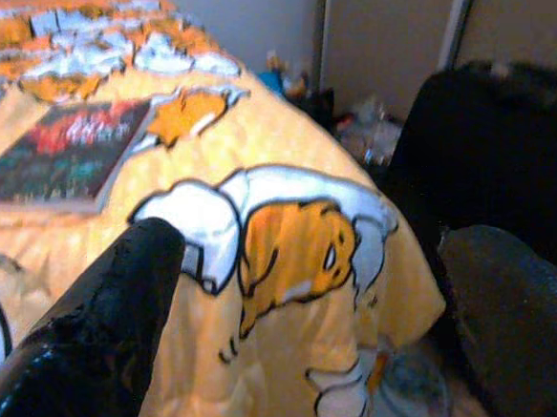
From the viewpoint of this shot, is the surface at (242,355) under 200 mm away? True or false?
False

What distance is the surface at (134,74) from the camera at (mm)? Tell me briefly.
641 mm or so.

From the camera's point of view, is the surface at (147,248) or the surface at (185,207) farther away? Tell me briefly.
My answer is the surface at (185,207).

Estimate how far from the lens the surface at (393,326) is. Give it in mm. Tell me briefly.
541 mm, roughly.

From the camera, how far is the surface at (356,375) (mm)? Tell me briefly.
Estimated at 466 mm.

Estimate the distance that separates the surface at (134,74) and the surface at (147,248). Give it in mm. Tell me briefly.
Close to 638 mm.

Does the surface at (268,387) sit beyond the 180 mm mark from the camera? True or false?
True

